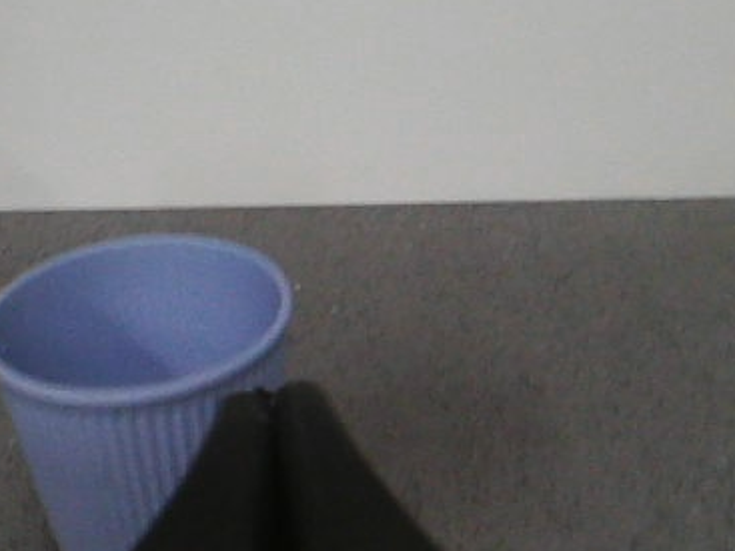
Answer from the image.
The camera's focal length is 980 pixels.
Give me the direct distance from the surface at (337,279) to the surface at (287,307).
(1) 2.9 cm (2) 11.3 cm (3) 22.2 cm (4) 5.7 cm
3
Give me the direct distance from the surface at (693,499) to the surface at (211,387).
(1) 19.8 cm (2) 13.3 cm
1
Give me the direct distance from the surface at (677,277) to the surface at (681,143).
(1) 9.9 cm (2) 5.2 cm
1
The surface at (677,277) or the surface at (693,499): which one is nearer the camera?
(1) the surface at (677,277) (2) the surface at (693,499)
2
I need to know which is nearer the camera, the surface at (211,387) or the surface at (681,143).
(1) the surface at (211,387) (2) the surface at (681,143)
1
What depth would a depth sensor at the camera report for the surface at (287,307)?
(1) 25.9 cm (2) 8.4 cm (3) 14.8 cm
1
